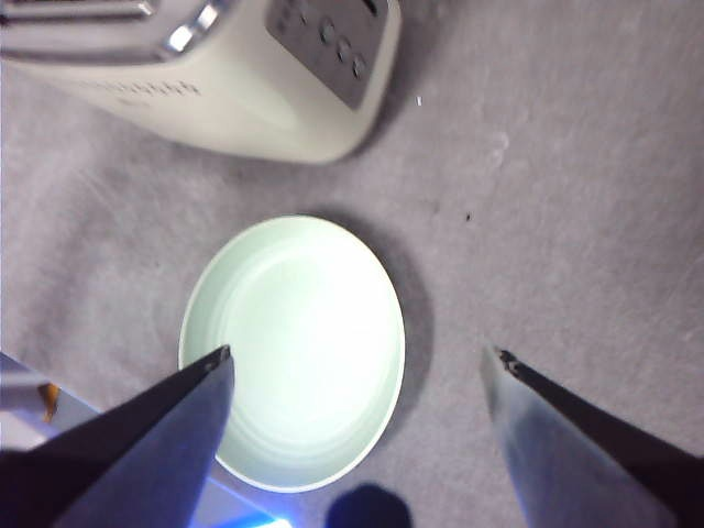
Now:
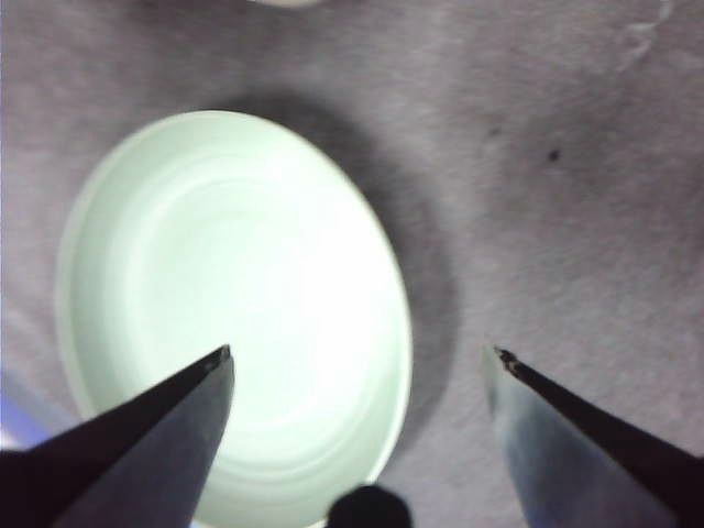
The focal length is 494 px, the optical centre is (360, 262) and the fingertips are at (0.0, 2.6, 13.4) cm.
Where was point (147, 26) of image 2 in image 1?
[238, 185]
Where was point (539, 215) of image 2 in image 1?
[466, 247]
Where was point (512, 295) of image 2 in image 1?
[460, 296]
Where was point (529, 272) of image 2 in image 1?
[466, 280]
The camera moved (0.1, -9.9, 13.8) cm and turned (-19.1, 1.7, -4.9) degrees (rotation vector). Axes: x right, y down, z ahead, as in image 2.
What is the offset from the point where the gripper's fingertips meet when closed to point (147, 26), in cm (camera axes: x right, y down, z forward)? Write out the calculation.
In image 1: (238, 185)
Lens distortion: small
Without the rotation = (238, 185) rotated by (19.1, -1.7, 4.9) degrees = (222, -14)
Disparity in x = 222 − 147 = 75 px
Pixels from centre = 222 − 360 = -138 px
Depth = (focal length × move right − pixels from centre × move ahead) ÷ disparity = (494 × 0.1 − (-138) × 13.8) ÷ 75 = (49.4 − (-1904.4)) ÷ 75 = 1953.8 ÷ 75 = 26.1 cm
Right of the camera ≈ -11.1 cm
Down from the camera ≈ -12.3 cm
From the fingertips = (right, down, depth) − fingertips = (-11.1, -12.3, 26.1) − (0.0, 2.6, 13.4) = (-11.1, -14.9, 12.7) cm
Between the fingers? no
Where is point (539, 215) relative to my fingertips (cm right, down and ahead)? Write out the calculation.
In image 1: (466, 247)
Lens distortion: small
Without the rotation = (466, 247) rotated by (19.1, -1.7, 4.9) degrees = (465, 84)
Disparity in y = 84 − 215 = -131 px
Pixels from centre = 84 − 262 = -178 px
Depth = (focal length × move down − pixels from centre × move ahead) ÷ disparity = (494 × (-9.9) − (-178) × 13.8) ÷ (-131) = (-4890.6 − (-2456.4)) ÷ (-131) = -2434.2 ÷ (-131) = 18.6 cm
Right of the camera = (x − centre x) × depth ÷ focal length = (539 − 360) × 18.6 ÷ 494 = 6.7 cm
Down from the camera = (y − centre y) × depth ÷ focal length = (215 − 262) × 18.6 ÷ 494 = -1.8 cm
From the fingertips = (right, down, depth) − fingertips = (6.7, -1.8, 18.6) − (0.0, 2.6, 13.4) = (6.7, -4.4, 5.2) cm
Between the fingers? no
